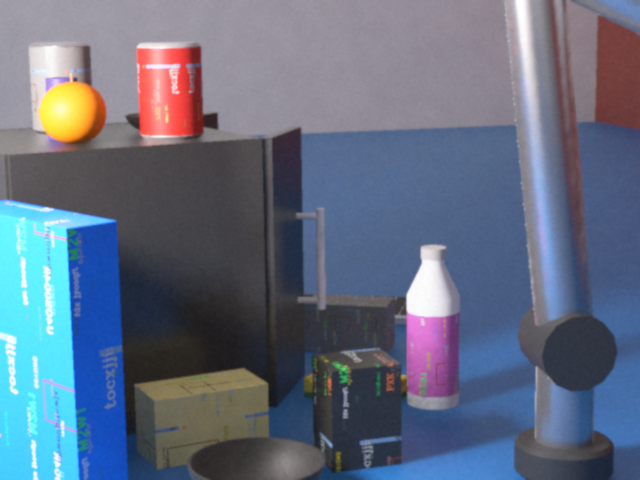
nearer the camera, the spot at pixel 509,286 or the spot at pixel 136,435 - The spot at pixel 136,435.
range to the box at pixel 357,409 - 130 cm.
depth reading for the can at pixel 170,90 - 143 cm.
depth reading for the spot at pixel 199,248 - 144 cm.
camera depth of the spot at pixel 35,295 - 117 cm.
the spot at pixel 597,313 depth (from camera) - 196 cm.
